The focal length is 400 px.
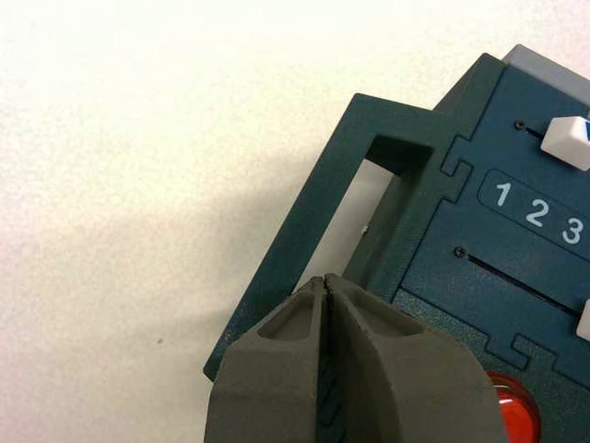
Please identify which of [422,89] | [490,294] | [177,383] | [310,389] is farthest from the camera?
[422,89]

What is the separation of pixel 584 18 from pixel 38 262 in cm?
36.5

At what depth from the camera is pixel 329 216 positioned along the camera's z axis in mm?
142

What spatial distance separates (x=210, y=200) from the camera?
22.9cm

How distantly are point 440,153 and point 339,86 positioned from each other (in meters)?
0.113

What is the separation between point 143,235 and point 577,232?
0.674 ft

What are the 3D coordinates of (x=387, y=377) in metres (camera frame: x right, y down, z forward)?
(0.017, 0.029, 0.073)

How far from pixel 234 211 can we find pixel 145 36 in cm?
12.0

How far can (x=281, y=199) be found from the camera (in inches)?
9.10

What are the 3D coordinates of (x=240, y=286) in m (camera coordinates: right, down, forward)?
(-0.031, 0.036, 0.224)

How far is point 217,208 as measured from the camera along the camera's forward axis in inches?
9.01

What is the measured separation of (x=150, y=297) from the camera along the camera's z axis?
22.1 centimetres

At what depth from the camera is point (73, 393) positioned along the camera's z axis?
212 mm

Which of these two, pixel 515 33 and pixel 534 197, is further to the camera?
pixel 515 33

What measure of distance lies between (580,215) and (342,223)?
4.53 inches

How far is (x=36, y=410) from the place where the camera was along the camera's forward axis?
21.0 cm

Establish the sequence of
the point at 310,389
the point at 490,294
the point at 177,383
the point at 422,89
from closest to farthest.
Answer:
the point at 310,389 < the point at 490,294 < the point at 177,383 < the point at 422,89

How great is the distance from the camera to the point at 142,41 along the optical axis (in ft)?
0.787

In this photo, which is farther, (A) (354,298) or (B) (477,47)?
(B) (477,47)

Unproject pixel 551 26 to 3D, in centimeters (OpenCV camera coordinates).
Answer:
(16.5, -12.6, 25.3)

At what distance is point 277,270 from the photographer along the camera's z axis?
0.455 ft

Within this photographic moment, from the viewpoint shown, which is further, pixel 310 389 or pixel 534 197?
pixel 534 197

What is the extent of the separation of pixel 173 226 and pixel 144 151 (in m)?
0.047
